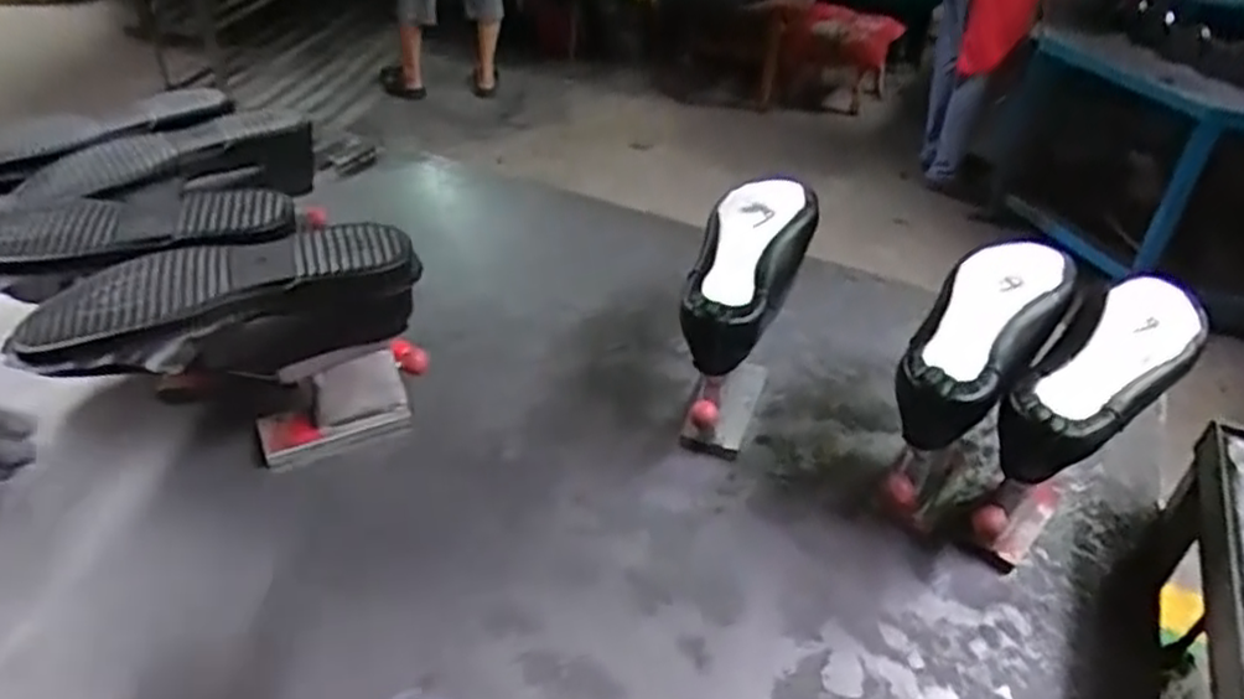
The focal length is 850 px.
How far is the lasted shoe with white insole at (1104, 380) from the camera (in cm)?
73.2
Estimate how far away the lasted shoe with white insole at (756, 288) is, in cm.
84.8
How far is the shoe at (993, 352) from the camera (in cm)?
76.4
